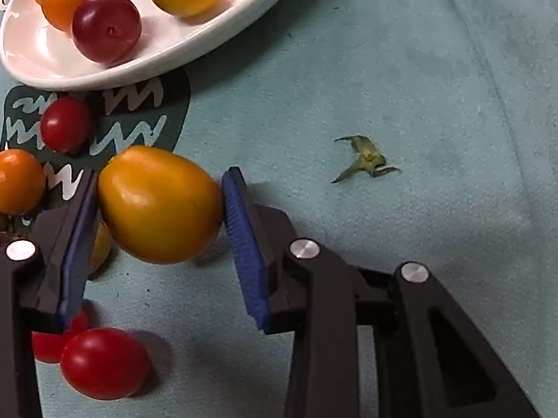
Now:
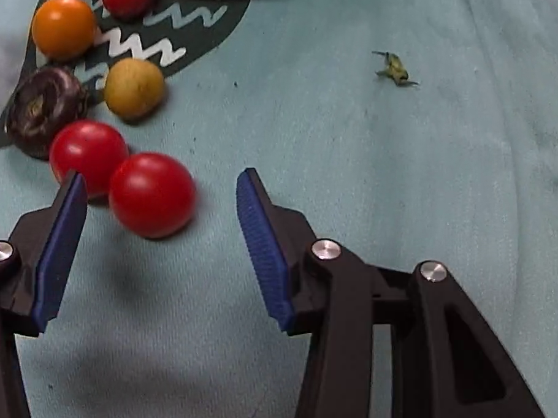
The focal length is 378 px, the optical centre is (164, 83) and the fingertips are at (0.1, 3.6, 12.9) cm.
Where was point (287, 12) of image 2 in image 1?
[230, 107]
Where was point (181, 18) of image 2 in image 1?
[123, 140]
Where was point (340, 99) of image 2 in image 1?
[301, 215]
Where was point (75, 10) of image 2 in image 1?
[15, 167]
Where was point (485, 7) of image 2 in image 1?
[479, 8]
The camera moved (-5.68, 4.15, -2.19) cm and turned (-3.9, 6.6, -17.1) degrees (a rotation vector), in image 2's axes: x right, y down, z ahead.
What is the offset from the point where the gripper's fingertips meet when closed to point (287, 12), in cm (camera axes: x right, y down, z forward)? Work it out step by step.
Same point in image 1: (230, 107)
Lens distortion: small
Corrected for the turn = (230, 107) rotated by (3.9, -6.6, 17.1) degrees = (180, 93)
Disparity in x = 180 − 287 = -107 px
Pixels from centre = 180 − 164 = 16 px
Depth = (focal length × move right − pixels from centre × move ahead) / disparity = (378 × (-5.68) − 16 × (-2.19)) / (-107) = (-2147.04 − (-35.04)) / (-107) = -2112 / (-107) = 19.7 cm
Right of the camera ≈ 6.7 cm
Down from the camera ≈ -3.9 cm
Offset = (right, down, depth) − fingertips = (6.7, -3.9, 19.7) − (0.1, 3.6, 12.9) = (6.6, -7.5, 6.8) cm
Between the fingers? no
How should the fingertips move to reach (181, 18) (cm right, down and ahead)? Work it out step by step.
Same point in image 1: (123, 140)
Lens distortion: small
Corrected for the turn = (123, 140) rotated by (3.9, -6.6, 17.1) degrees = (68, 94)
Disparity in x = 68 − 181 = -113 px
Pixels from centre = 68 − 164 = -96 px
Depth = (focal length × move right − pixels from centre × move ahead) / disparity = (378 × (-5.68) − (-96) × (-2.19)) / (-113) = (-2147.04 − 210.24) / (-113) = -2357.28 / (-113) = 20.9 cm
Right of the camera = (x − centre x) × depth / focal length = (181 − 164) × 20.9 / 378 = 0.9 cm
Down from the camera = (y − centre y) × depth / focal length = (18 − 83) × 20.9 / 378 = -3.6 cm
Offset = (right, down, depth) − fingertips = (0.9, -3.6, 20.9) − (0.1, 3.6, 12.9) = (0.8, -7.2, 8.0) cm
Between the fingers? no
